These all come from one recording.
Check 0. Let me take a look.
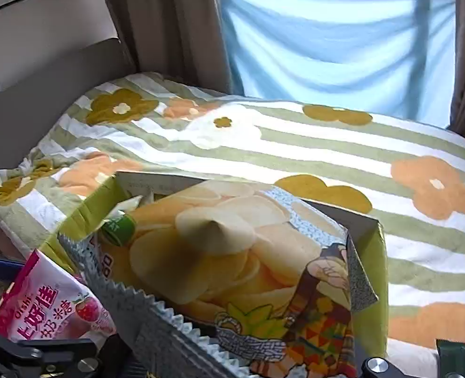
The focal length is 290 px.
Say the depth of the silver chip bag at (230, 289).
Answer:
75 millimeters.
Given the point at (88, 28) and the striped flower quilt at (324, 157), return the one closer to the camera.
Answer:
The striped flower quilt at (324, 157).
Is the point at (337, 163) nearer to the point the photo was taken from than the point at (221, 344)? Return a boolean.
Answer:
False
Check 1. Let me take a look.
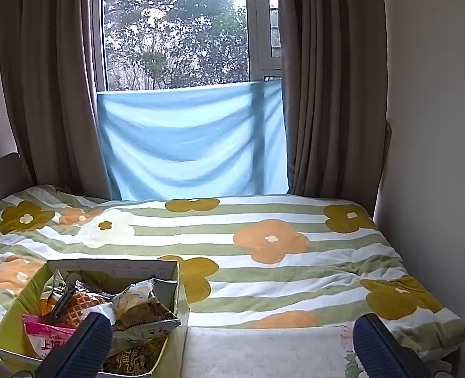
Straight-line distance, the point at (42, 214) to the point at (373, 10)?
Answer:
1904 millimeters.
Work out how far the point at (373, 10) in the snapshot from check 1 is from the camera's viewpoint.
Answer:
1082 millimeters.
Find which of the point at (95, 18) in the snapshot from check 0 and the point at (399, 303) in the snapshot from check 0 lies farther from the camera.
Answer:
The point at (95, 18) in the snapshot from check 0.
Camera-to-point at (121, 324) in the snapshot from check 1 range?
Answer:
335 millimeters.
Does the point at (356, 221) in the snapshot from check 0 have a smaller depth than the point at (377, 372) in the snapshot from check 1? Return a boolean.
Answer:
False
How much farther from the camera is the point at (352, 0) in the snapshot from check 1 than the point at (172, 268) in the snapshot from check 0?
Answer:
1003 millimeters.
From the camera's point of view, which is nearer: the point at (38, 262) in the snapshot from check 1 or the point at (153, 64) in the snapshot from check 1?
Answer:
The point at (38, 262) in the snapshot from check 1.
